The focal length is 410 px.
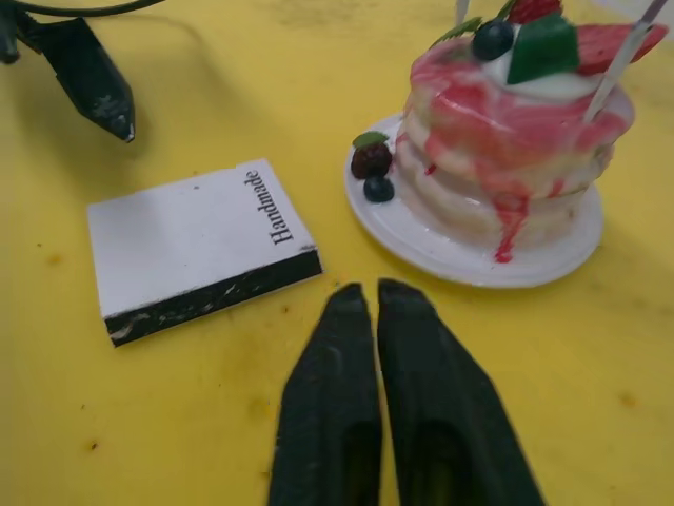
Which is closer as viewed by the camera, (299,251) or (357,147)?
(299,251)

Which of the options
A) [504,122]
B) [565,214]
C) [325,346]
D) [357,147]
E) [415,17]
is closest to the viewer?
[325,346]

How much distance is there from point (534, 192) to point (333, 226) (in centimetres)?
8.6

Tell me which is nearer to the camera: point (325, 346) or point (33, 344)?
point (325, 346)

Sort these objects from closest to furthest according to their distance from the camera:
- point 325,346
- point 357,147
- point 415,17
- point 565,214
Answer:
point 325,346, point 565,214, point 357,147, point 415,17

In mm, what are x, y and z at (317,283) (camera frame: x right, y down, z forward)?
(-7, 13, 172)

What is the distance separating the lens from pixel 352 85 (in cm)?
26.7

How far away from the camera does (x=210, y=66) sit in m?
0.274

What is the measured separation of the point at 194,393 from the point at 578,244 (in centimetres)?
16.5

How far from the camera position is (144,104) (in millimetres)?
244

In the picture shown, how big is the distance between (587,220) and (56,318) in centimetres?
22.4

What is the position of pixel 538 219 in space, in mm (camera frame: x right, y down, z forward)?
(80, -12, 160)

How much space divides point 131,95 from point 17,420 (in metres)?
0.158

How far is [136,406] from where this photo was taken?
0.449 feet

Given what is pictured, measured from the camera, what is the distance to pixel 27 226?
0.597ft

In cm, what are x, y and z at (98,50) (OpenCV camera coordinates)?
(-12.4, -10.6, 21.4)

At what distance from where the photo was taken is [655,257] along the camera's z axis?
187mm

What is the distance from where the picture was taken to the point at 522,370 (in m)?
0.151

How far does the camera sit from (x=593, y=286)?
0.176 metres

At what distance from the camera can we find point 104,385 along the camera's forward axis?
14.0cm

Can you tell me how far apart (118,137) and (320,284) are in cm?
12.7

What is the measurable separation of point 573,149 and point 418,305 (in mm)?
94

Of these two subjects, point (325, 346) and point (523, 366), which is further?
point (523, 366)
